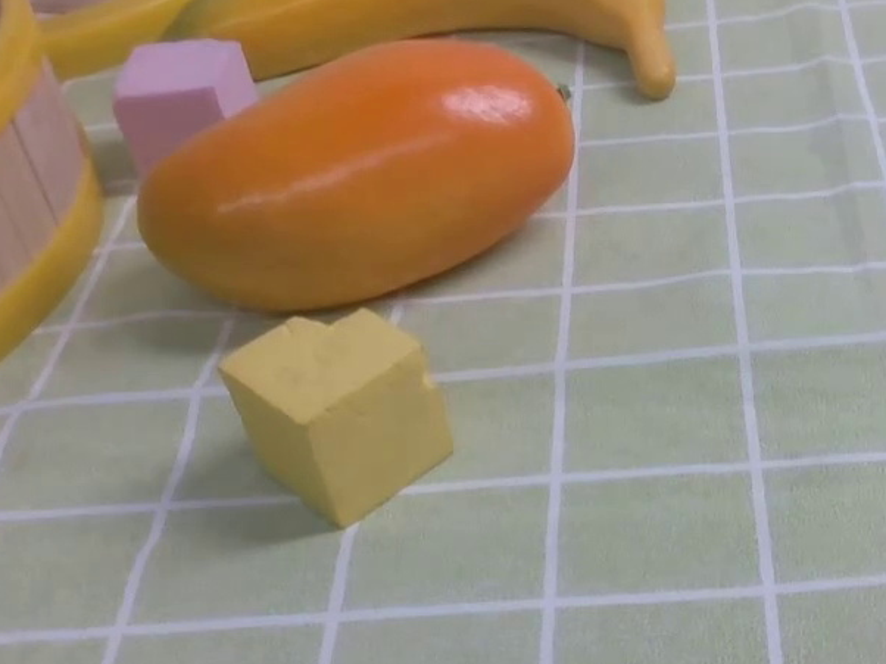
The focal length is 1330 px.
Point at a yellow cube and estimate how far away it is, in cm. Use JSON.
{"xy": [336, 396], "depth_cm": 30.5}
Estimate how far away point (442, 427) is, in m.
0.328
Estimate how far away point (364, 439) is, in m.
0.313
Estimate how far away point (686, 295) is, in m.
0.374
